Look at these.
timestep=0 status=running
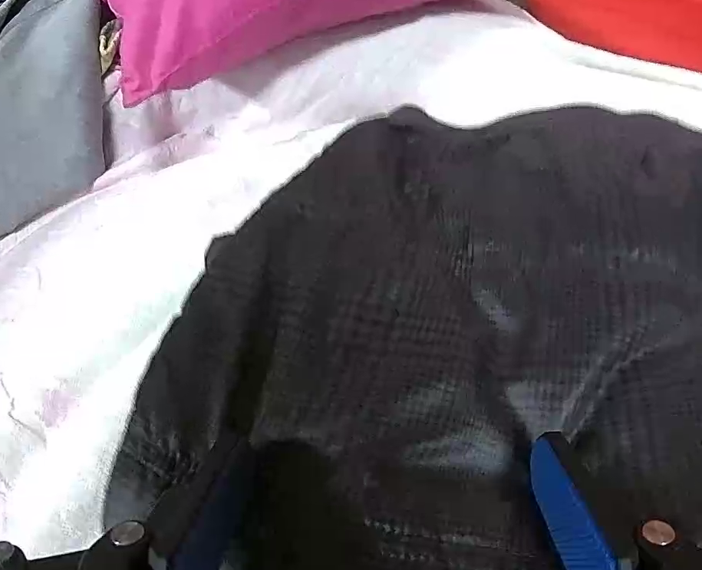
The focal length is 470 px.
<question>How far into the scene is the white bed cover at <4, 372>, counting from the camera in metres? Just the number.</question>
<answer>0.198</answer>
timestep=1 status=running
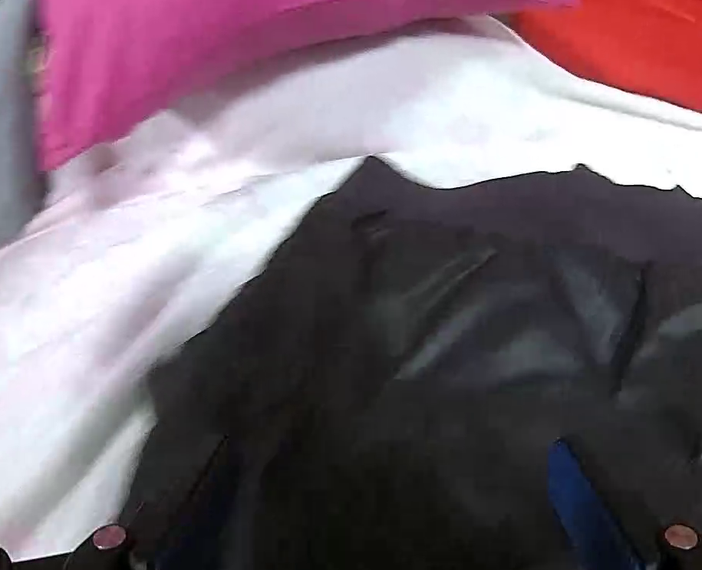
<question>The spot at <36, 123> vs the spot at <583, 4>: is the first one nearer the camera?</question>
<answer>yes</answer>
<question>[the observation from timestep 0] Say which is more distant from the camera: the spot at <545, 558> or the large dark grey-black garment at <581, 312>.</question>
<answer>large dark grey-black garment at <581, 312></answer>
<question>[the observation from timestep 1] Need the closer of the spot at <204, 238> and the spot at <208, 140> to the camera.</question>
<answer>spot at <204, 238></answer>
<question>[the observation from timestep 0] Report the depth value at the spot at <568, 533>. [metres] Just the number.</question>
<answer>0.077</answer>
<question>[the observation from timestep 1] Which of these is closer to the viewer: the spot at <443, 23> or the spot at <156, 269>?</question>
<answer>spot at <156, 269></answer>
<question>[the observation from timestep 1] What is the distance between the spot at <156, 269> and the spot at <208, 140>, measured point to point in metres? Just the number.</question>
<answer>0.128</answer>
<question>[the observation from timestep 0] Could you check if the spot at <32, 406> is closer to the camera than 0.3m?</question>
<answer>yes</answer>
